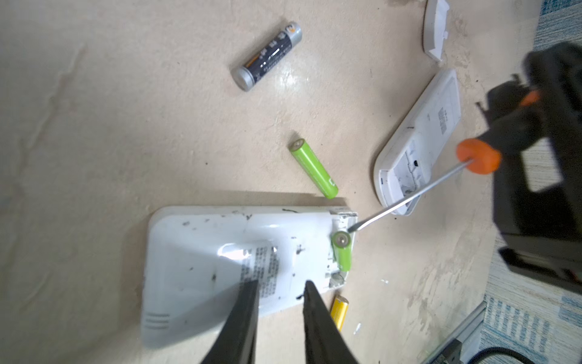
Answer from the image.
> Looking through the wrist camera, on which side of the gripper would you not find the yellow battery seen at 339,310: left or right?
Left.
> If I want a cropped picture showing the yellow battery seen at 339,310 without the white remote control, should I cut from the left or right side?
Left.
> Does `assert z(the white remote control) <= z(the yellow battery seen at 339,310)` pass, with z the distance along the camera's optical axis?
Yes.
